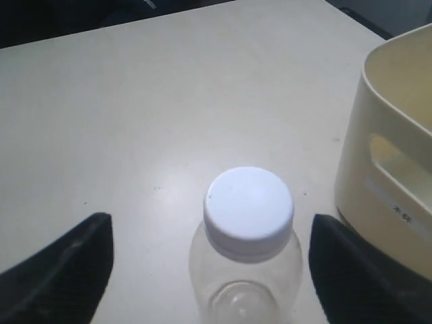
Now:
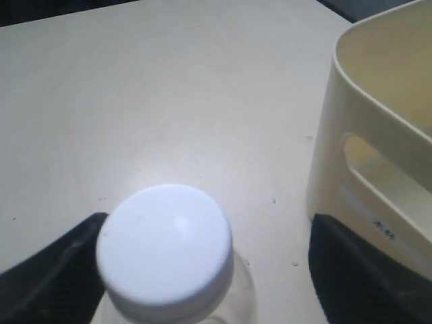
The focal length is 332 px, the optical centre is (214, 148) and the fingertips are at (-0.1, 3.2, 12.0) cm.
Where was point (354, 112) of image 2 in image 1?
[379, 117]
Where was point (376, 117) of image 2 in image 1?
[397, 122]
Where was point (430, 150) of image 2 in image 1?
out of view
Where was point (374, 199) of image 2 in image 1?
[394, 188]
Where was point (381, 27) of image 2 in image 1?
[406, 45]
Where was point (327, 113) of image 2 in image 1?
[355, 117]
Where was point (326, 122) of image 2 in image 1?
[354, 125]
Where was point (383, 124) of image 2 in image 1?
[402, 127]
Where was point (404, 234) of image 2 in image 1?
[419, 217]
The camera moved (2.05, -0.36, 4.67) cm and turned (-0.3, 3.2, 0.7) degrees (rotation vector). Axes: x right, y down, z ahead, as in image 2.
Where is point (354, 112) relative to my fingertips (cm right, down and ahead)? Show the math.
Match in image 1: (379, 117)
Lens distortion: small
With the camera's turn undone = (379, 117) rotated by (0.3, -3.2, -0.7) degrees = (356, 114)
Parallax in x = 356 - 354 = 2 px, too small to triangulate
Depth by eye: about 17.3 cm
Right of the camera = (x - centre x) * depth / focal length = (354 - 214) * 17.3 / 332 = 7.3 cm
Down from the camera = (y - centre y) * depth / focal length = (112 - 148) * 17.3 / 332 = -1.9 cm
Offset = (right, down, depth) - fingertips = (7.3, -1.9, 17.3) - (-0.1, 3.2, 12.0) = (7.4, -5.1, 5.3) cm
Would the fingertips close on that exact spot? no
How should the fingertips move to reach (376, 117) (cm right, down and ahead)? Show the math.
Match in image 1: (397, 122)
Lens distortion: small
With the camera's turn undone = (397, 122) rotated by (0.3, -3.2, -0.7) degrees = (373, 119)
Parallax in x = 373 - 376 = -3 px, too small to triangulate
Depth by eye: about 16.0 cm
Right of the camera = (x - centre x) * depth / focal length = (376 - 214) * 16.0 / 332 = 7.8 cm
Down from the camera = (y - centre y) * depth / focal length = (117 - 148) * 16.0 / 332 = -1.5 cm
Offset = (right, down, depth) - fingertips = (7.8, -1.5, 16.0) - (-0.1, 3.2, 12.0) = (7.9, -4.7, 4.0) cm
Would the fingertips close on that exact spot? no
